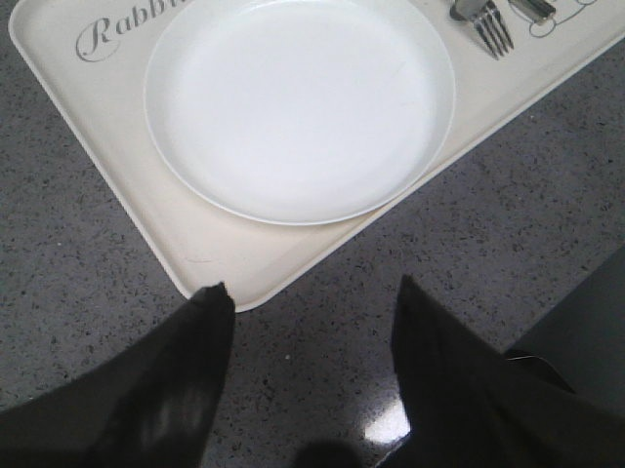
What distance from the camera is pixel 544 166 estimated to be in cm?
29.4

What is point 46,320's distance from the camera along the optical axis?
0.258 meters

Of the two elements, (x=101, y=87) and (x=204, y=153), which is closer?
(x=204, y=153)

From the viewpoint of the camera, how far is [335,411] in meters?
0.240

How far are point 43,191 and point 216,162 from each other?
0.103 m

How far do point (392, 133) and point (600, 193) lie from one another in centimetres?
12.8

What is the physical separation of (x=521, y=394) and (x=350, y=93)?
25.8 cm

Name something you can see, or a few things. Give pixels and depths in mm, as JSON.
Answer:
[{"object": "tray", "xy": [107, 165], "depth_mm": 290}]

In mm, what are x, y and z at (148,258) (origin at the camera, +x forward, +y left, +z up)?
(271, 93, -26)

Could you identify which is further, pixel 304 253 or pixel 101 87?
pixel 101 87

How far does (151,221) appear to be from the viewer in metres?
0.277

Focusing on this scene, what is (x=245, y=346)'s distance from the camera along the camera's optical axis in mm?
252

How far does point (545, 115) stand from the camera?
1.009 feet

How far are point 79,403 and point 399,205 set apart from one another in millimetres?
232

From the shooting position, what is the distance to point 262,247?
27.2cm

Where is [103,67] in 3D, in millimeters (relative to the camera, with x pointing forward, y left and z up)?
(321, 140, 96)

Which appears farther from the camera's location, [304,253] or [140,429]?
[304,253]

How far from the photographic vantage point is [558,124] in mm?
305
